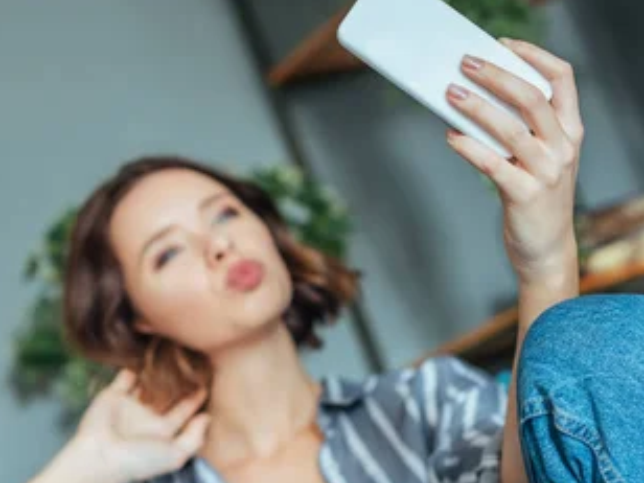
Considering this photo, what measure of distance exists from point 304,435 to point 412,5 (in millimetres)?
614

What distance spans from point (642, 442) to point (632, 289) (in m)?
1.82

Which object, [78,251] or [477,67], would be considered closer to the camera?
[477,67]

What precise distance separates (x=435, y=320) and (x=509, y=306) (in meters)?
0.16

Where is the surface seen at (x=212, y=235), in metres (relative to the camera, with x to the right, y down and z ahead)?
(-0.12, -0.01, 1.63)

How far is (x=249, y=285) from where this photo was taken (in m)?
1.57

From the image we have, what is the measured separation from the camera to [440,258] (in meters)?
3.06

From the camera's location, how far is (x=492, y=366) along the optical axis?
2.89 metres

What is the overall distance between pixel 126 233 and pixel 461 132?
63cm

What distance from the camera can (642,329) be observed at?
3.21ft

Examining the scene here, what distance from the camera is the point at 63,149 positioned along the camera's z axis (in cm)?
284

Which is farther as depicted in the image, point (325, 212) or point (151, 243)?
point (325, 212)

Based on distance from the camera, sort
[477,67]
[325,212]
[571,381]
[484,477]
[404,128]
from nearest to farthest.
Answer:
1. [571,381]
2. [477,67]
3. [484,477]
4. [325,212]
5. [404,128]

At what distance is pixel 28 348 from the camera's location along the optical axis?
2.54m

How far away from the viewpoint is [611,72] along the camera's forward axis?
3146 millimetres

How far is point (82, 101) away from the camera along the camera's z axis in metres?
2.90

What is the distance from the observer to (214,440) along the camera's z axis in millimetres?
1650

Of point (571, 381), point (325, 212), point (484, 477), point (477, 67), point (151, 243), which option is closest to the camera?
point (571, 381)

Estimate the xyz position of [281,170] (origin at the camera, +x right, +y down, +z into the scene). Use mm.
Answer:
(-69, -120, 2579)

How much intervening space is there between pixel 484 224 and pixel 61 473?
172 centimetres

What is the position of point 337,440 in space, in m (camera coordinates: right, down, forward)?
(0.02, 0.21, 1.58)

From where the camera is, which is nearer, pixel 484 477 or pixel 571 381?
pixel 571 381

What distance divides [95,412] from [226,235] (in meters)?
0.24
